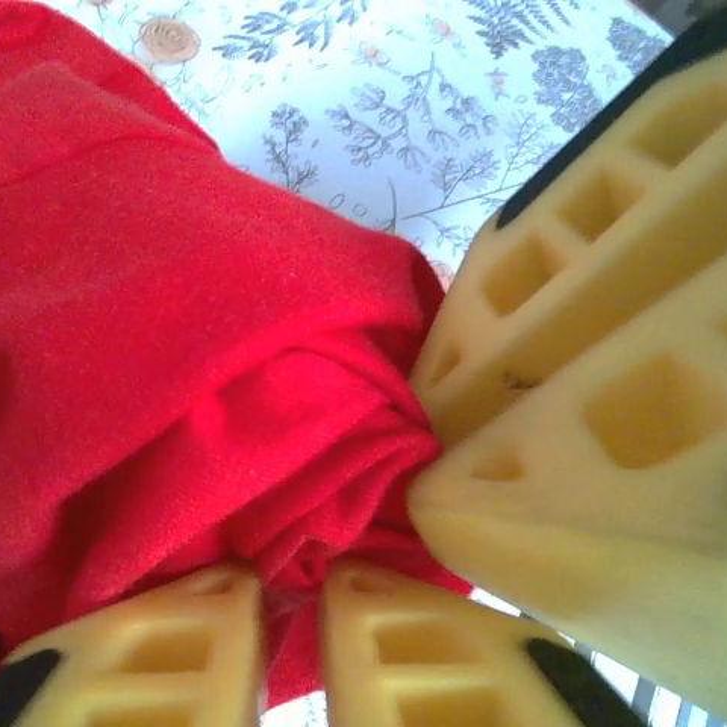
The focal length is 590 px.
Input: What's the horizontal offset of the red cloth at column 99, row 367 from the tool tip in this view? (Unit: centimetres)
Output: 2.7 to the left
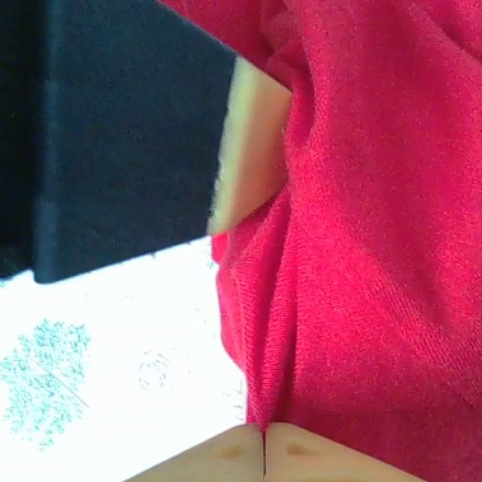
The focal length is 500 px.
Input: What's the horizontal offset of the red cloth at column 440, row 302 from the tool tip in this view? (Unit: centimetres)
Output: 3.8 to the right
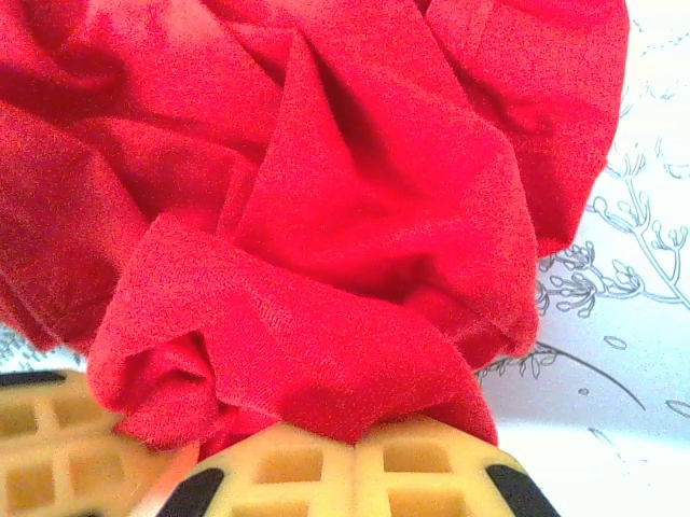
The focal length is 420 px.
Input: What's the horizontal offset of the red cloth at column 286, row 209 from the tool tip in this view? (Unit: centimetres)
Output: 1.9 to the left
